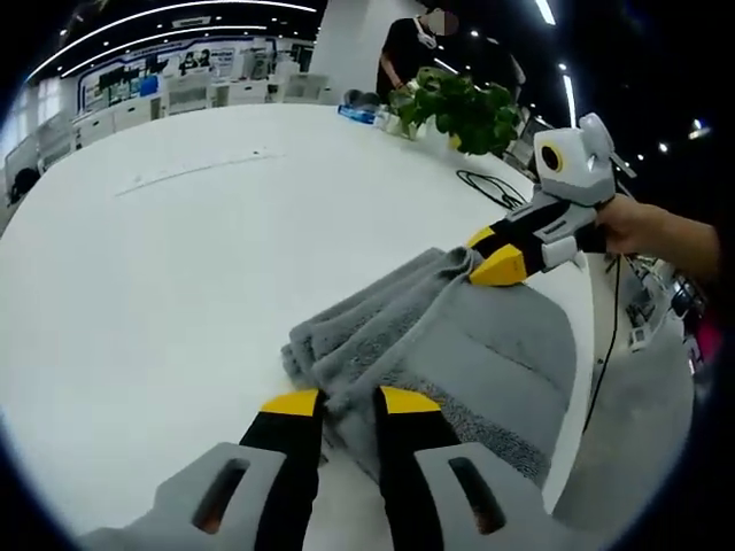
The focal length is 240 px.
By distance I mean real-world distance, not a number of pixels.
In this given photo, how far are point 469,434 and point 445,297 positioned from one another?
0.10m

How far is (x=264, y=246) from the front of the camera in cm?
20.1

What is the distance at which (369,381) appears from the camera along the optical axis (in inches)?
4.58

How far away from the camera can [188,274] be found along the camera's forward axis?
0.16m

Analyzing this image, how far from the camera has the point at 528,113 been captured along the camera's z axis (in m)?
3.90

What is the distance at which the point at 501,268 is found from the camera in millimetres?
170

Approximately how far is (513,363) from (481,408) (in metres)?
0.04

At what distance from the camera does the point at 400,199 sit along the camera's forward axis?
33.4cm

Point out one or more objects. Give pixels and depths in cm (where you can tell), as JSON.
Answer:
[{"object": "white table", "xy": [149, 264]}, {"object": "grey towel", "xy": [459, 344], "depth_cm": 14.1}]

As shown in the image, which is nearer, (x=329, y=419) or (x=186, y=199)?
(x=329, y=419)

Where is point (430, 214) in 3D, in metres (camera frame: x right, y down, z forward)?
(0.100, -0.093, 0.330)

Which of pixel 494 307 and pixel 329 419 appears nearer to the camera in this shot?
pixel 329 419

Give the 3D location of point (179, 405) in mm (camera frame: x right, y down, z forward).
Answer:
(-104, 73, 97)

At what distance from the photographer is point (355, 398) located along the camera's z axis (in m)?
0.11

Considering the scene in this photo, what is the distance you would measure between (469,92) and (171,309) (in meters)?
0.72

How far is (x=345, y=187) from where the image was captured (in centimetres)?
31.5

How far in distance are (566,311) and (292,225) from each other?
0.41m

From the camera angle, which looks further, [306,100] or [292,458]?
[306,100]
